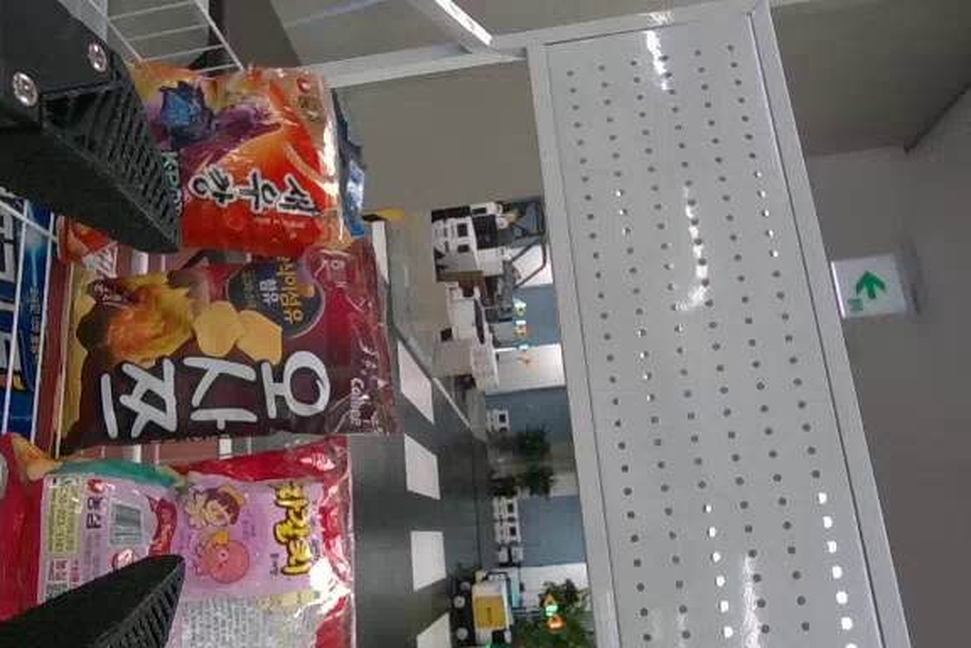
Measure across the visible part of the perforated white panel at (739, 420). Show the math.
Actual size ≈ 19.8 cm
Endpoints: (575, 451), (857, 399)
Size in the image = √((857 - 575)² + (451 - 399)²) = 287 px
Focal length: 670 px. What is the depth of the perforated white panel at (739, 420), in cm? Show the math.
Depth = focal length × actual size / size in the image = 670 × 19.8 / 287 = 46.2 cm
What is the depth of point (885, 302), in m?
2.44
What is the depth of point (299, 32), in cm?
188.0
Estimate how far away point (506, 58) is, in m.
0.56
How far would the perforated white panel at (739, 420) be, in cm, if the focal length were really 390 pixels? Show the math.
Depth = focal length × actual size / size in the image = 390 × 19.8 / 287 = 26.9 cm
